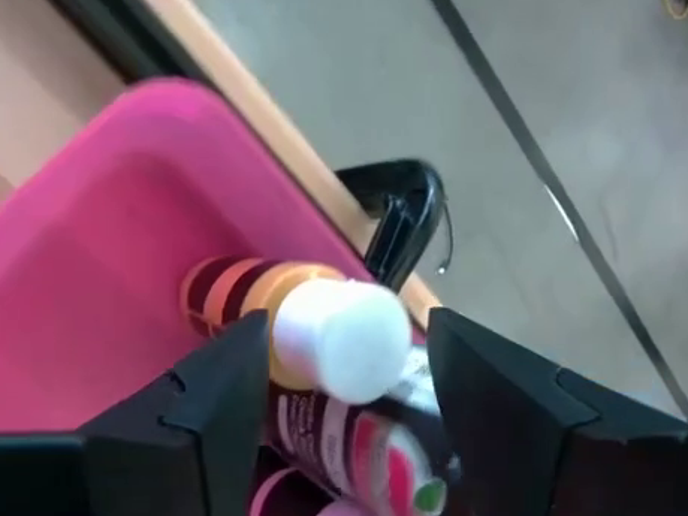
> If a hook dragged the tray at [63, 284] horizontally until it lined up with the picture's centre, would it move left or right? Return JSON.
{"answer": "right"}
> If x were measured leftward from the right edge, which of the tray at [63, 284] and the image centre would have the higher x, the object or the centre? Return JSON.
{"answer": "the object"}
